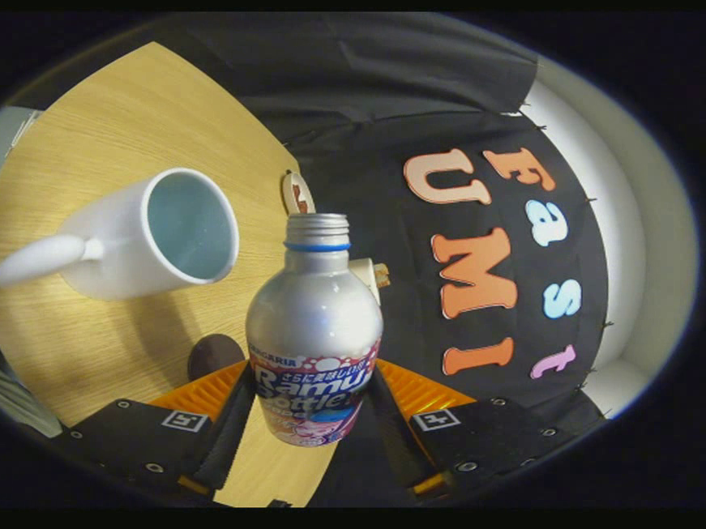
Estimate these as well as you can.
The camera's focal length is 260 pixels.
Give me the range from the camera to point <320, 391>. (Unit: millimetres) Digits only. 105
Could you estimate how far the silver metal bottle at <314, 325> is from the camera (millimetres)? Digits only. 98
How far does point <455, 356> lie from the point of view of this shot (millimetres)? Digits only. 805
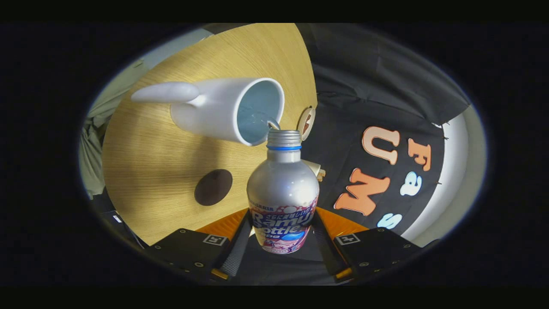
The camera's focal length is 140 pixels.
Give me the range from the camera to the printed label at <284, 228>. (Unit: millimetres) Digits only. 107
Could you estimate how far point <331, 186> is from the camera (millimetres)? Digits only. 786
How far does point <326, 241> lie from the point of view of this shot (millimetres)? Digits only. 79
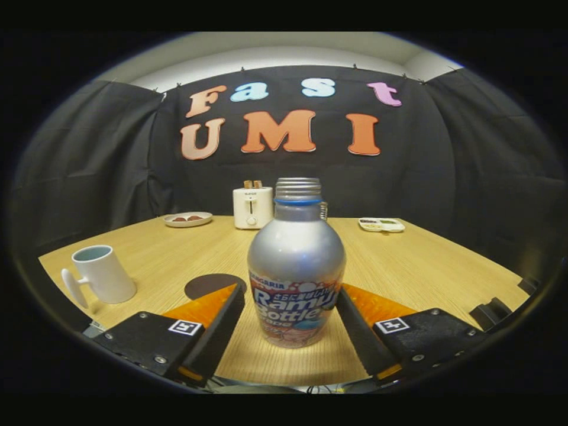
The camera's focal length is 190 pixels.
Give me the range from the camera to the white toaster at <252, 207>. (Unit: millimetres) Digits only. 668
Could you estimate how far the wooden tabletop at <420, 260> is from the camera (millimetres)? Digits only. 336
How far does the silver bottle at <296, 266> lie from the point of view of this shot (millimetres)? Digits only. 101
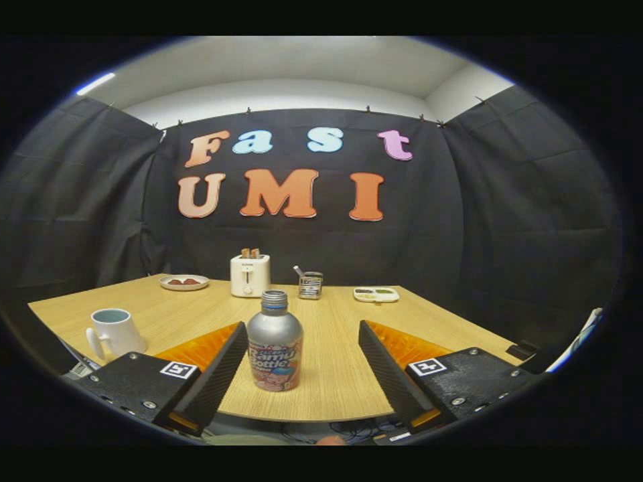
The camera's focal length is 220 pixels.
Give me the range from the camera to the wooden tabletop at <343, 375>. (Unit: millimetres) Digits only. 290
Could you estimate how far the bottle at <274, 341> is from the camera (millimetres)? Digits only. 219
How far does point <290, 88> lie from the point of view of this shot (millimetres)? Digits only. 1093
